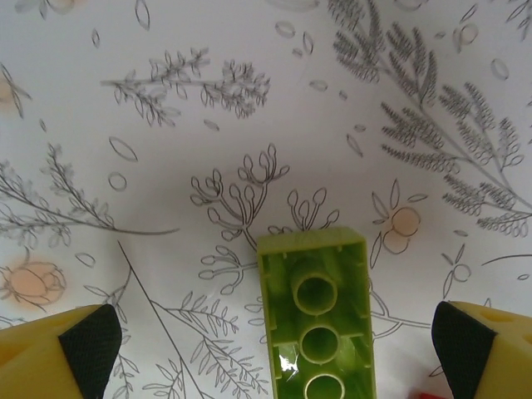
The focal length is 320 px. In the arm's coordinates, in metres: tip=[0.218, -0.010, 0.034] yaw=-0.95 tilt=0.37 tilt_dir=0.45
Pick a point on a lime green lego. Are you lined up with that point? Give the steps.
Lime green lego: pixel (314, 282)
Going straight down, the gripper lands at: (273, 308)
Error right in the picture ≈ 0.013 m
Error up in the picture ≈ 0.007 m
Picture right, in the arm's axes = (cos(yaw), sin(yaw)) = (cos(-0.95), sin(-0.95)) = (0.582, -0.813)
Picture up, in the arm's axes = (-sin(yaw), cos(yaw)) = (0.813, 0.582)
Move = error right × picture right + error up × picture up = 0.013 × (0.582, -0.813) + 0.007 × (0.813, 0.582) = (0.013, -0.006) m
New position = tip + move = (0.218, -0.010) + (0.013, -0.006) = (0.231, -0.016) m
Distance to move = √(0.013² + (-0.006)²) = 0.014 m
Lined up (within 0.02 m)? 0.014 < 0.02, so yes
